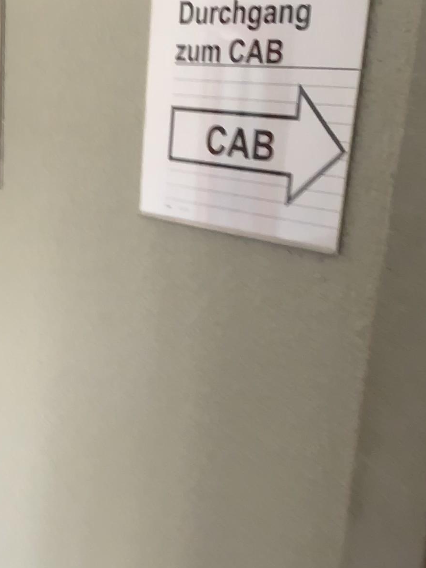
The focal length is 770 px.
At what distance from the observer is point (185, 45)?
2.20ft

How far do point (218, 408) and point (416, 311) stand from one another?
0.78 feet

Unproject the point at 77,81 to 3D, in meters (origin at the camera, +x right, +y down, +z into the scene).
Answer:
(-0.14, -0.20, 0.77)

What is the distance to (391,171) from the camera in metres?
0.57

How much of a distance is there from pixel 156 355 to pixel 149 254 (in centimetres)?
10

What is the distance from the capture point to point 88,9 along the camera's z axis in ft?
2.45

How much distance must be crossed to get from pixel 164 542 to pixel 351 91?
473 mm

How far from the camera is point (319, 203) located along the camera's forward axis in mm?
617

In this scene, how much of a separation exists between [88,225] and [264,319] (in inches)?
9.0

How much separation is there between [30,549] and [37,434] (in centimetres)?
15

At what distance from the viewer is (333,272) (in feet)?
2.03

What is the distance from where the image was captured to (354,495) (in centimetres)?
60

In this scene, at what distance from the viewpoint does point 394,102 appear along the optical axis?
0.56 meters

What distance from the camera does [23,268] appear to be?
86cm

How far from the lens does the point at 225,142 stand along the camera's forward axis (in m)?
0.66

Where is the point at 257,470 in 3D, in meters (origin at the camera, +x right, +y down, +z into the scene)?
(0.04, 0.17, 0.69)

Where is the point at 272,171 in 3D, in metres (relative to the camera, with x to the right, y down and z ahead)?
(0.05, -0.09, 0.64)

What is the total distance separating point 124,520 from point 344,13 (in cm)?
54
